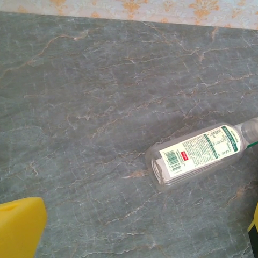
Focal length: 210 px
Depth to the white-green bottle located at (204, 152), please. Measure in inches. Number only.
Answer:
11.0
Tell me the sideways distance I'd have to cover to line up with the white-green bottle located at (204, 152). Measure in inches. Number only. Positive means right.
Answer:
+2.8
